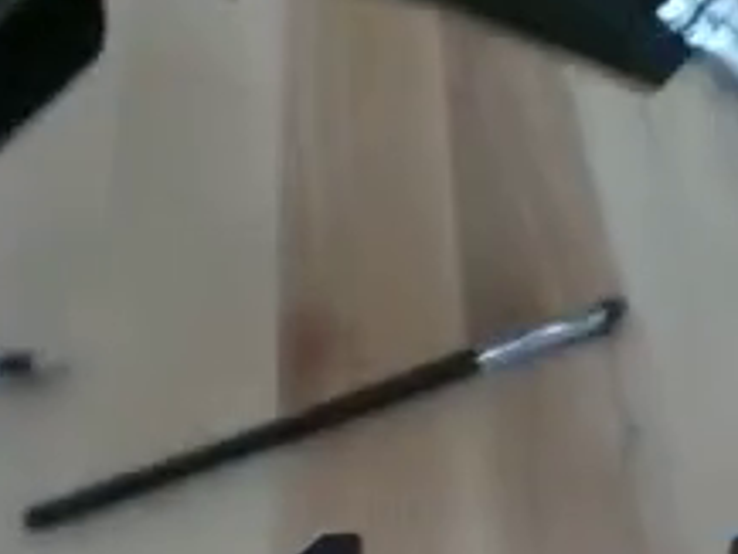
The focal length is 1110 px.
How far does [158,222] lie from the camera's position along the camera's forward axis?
276 millimetres

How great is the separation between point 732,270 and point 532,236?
4.8cm

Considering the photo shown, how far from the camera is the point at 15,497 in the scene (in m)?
0.24

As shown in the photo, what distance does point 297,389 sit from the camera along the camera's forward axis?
247 mm

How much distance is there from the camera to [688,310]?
0.819 ft

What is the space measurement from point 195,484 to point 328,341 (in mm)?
44

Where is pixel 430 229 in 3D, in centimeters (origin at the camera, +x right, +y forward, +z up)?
(1.5, 26.8, 1.1)

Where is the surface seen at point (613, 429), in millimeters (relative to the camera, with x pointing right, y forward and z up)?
(53, 235, -33)

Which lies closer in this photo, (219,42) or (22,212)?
(22,212)

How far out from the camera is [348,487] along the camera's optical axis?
233 mm

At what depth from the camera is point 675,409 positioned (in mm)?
236

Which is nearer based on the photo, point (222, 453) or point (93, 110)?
point (222, 453)

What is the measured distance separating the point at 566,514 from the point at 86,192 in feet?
0.47

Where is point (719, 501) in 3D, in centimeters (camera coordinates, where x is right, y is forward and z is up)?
(7.4, 22.4, -4.7)

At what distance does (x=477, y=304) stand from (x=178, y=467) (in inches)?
3.02

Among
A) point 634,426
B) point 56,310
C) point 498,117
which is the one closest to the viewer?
point 634,426

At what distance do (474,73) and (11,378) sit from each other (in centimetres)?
13.9

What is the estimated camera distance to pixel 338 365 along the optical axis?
0.25 m

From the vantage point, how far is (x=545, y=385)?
9.54 inches

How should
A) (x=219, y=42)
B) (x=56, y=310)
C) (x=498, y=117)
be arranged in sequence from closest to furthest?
(x=56, y=310)
(x=498, y=117)
(x=219, y=42)

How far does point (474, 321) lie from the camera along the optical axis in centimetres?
25.3

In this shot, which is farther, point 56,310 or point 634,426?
point 56,310
